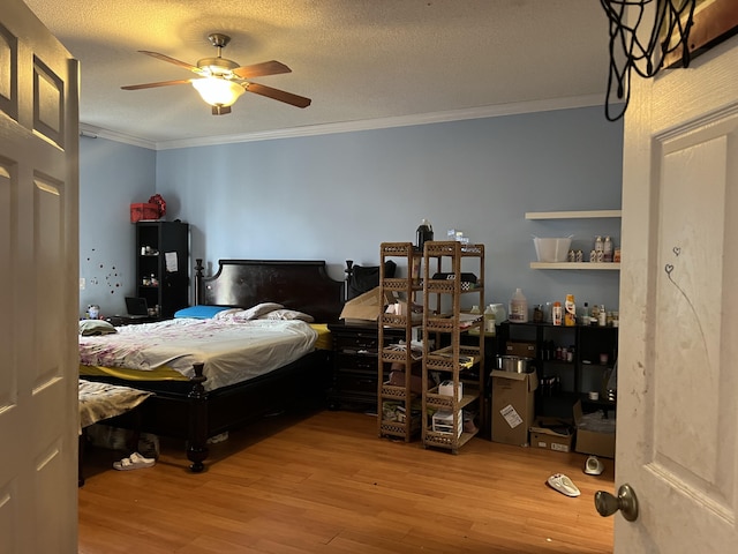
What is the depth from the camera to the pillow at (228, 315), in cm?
527.7
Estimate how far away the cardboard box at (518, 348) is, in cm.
434.0
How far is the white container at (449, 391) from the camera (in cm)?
388.5
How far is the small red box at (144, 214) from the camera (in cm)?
602.3
